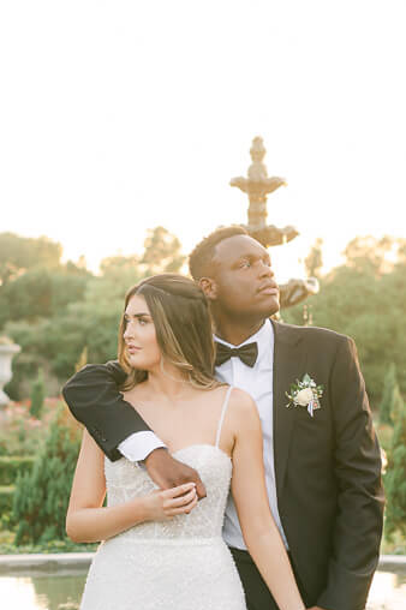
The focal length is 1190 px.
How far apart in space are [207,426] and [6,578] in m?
6.29

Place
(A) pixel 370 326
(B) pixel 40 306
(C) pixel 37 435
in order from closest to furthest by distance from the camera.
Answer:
(C) pixel 37 435 < (A) pixel 370 326 < (B) pixel 40 306

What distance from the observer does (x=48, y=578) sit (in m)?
8.98

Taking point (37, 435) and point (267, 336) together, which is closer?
point (267, 336)

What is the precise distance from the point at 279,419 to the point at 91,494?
558 mm

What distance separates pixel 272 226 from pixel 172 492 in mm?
6027

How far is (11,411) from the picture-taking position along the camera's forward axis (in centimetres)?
2293

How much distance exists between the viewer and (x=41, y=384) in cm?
2542

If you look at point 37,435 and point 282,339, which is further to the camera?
point 37,435

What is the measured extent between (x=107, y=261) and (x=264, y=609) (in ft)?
184

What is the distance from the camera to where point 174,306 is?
3.15 m

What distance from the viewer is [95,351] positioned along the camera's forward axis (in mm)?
47321

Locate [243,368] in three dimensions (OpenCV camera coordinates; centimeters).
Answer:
(12, 18, 343)

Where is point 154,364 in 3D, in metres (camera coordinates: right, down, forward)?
(-0.13, 0.16, 3.21)

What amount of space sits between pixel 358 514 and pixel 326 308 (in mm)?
42114

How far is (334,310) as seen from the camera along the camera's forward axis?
45571mm

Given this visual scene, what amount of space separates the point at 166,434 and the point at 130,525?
266mm

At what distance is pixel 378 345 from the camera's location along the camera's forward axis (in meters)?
46.2

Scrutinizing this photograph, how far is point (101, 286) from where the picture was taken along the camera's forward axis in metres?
51.2

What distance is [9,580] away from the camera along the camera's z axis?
8874mm

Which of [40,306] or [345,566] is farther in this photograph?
[40,306]

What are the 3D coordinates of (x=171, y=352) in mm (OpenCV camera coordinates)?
(-85, 127, 3155)

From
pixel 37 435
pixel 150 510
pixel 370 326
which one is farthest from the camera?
pixel 370 326
